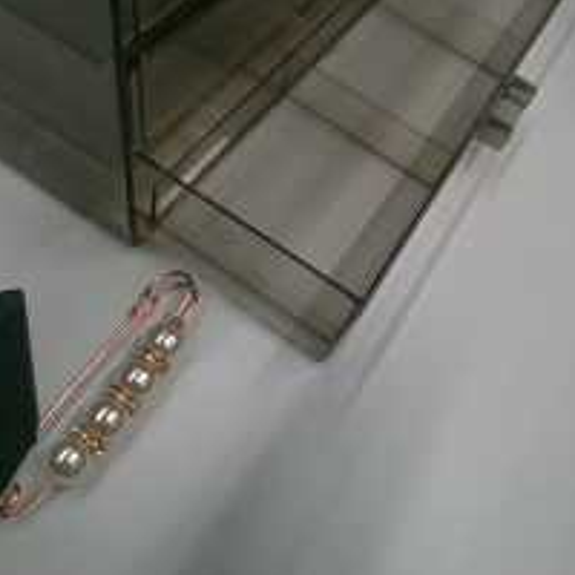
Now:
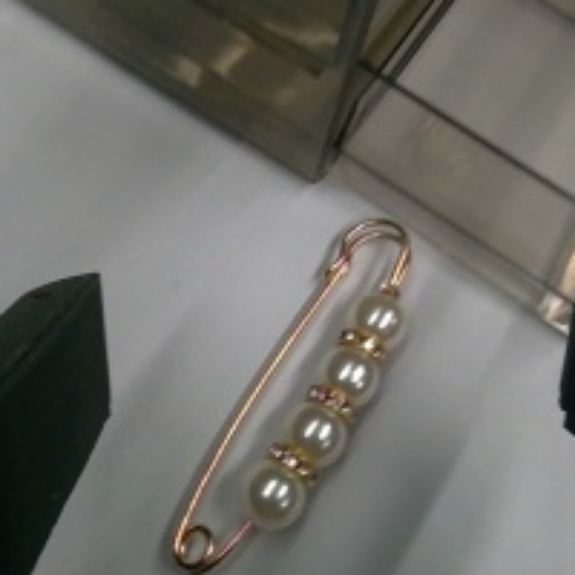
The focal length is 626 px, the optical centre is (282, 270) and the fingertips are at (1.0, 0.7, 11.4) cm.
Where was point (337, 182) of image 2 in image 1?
[154, 247]
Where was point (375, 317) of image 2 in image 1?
[161, 338]
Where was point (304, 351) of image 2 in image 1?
[113, 363]
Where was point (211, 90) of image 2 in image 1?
[66, 181]
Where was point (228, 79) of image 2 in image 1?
[70, 172]
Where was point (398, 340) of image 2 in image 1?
[182, 356]
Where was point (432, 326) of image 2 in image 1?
[214, 349]
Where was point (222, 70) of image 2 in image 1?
[65, 166]
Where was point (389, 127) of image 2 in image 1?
[193, 210]
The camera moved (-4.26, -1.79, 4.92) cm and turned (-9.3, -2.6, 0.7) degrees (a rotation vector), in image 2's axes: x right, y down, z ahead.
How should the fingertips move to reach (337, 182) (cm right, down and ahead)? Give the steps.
Same point in image 1: (154, 247)
Lens distortion: small
Without the rotation = (154, 247) rotated by (9.3, 2.6, -0.7) degrees = (180, 146)
Disparity in x = 180 − 337 = -157 px
Pixels from centre = 180 − 282 = -102 px
Depth = (focal length × move right − pixels from centre × move ahead) ÷ disparity = (626 × (-4.26) − (-102) × 4.92) ÷ (-157) = (-2666.76 − (-501.84)) ÷ (-157) = -2164.92 ÷ (-157) = 13.8 cm
Right of the camera = (x − centre x) × depth ÷ focal length = (337 − 282) × 13.8 ÷ 626 = 1.2 cm
Down from the camera = (y − centre y) × depth ÷ focal length = (182 − 270) × 13.8 ÷ 626 = -1.9 cm
From the fingertips = (right, down, depth) − fingertips = (1.2, -1.9, 13.8) − (1.0, 0.7, 11.4) = (0.2, -2.6, 2.4) cm
Is that point where the fingertips would close? no
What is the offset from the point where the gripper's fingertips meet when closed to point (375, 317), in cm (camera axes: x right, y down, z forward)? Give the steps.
Same point in image 1: (161, 338)
Lens distortion: small
Without the rotation = (161, 338) rotated by (9.3, 2.6, -0.7) degrees = (191, 237)
Disparity in x = 191 − 375 = -184 px
Pixels from centre = 191 − 282 = -91 px
Depth = (focal length × move right − pixels from centre × move ahead) ÷ disparity = (626 × (-4.26) − (-91) × 4.92) ÷ (-184) = (-2666.76 − (-447.72)) ÷ (-184) = -2219.04 ÷ (-184) = 12.1 cm
Right of the camera = (x − centre x) × depth ÷ focal length = (375 − 282) × 12.1 ÷ 626 = 1.8 cm
Down from the camera = (y − centre y) × depth ÷ focal length = (317 − 270) × 12.1 ÷ 626 = 0.9 cm
From the fingertips = (right, down, depth) − fingertips = (1.8, 0.9, 12.1) − (1.0, 0.7, 11.4) = (0.8, 0.2, 0.7) cm
Is that point where the fingertips would close? maybe
